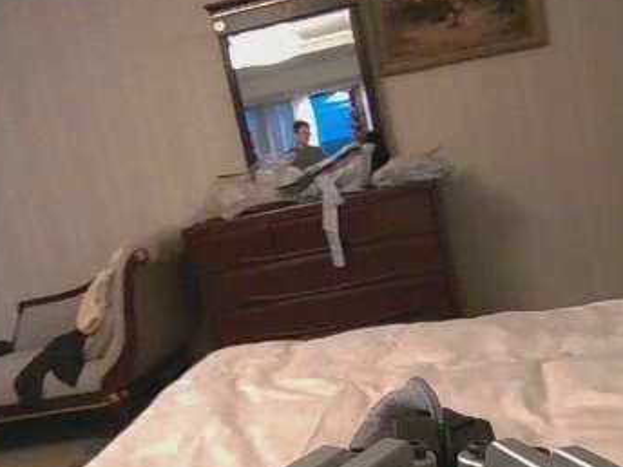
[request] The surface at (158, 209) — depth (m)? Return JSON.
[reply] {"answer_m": 3.89}
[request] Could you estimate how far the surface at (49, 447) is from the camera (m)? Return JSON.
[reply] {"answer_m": 3.50}
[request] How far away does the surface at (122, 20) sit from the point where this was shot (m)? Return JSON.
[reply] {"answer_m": 3.80}
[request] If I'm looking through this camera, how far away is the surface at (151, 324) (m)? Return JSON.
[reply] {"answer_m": 3.30}
